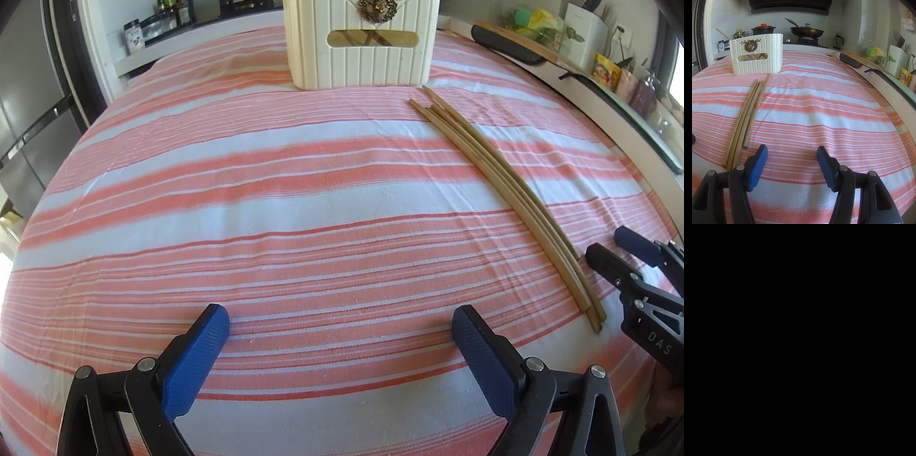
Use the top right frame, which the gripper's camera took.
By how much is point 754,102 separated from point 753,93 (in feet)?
0.118

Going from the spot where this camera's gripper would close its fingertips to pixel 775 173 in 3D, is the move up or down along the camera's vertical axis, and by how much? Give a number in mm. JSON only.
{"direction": "down", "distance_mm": 18}

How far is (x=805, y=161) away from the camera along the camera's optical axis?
0.360 feet

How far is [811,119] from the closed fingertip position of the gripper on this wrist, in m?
0.056

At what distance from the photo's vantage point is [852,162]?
0.113 metres

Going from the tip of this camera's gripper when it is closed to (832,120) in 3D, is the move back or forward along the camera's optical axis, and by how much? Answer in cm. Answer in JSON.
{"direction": "forward", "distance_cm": 4.1}

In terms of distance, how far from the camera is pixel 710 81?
0.249m

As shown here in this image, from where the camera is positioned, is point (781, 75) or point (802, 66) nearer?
point (781, 75)

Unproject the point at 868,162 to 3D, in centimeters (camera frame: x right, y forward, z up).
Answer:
(9.2, 11.4, -6.6)

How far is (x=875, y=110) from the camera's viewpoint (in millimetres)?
216

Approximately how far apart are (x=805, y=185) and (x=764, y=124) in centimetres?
10.0

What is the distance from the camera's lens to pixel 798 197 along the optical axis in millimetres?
76

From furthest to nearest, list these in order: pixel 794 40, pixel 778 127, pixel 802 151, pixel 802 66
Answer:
pixel 794 40 → pixel 802 66 → pixel 778 127 → pixel 802 151

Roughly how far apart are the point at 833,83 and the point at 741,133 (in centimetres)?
25.4

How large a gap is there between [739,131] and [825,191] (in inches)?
5.15

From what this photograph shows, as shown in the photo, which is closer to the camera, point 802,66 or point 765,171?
point 765,171

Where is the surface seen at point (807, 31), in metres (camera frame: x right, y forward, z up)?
(0.056, 0.719, 0.702)

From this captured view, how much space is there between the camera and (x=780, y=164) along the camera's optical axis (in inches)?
4.03

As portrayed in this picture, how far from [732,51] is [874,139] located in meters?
0.403

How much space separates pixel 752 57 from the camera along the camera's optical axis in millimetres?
250

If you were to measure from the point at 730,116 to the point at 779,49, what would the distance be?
230mm

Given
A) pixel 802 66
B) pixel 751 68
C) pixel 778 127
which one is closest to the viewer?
pixel 778 127

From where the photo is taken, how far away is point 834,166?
0.253 feet

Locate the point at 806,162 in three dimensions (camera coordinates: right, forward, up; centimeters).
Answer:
(0.4, 10.9, -5.6)

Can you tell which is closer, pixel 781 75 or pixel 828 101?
pixel 828 101

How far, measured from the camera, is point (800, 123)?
0.509 ft

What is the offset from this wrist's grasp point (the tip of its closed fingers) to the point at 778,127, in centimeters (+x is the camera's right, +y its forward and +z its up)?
(-2.1, 1.8, 2.3)
